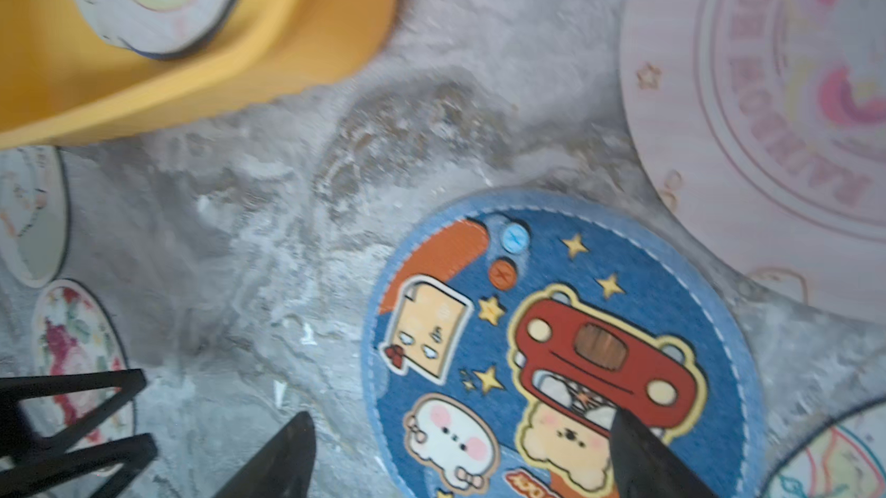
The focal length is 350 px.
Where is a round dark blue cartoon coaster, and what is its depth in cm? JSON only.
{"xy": [540, 316], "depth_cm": 16.5}
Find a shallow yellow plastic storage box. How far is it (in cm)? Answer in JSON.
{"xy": [65, 90], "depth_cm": 28.5}
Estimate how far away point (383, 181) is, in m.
0.192
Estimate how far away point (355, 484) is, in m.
0.221
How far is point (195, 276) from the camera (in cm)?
26.6
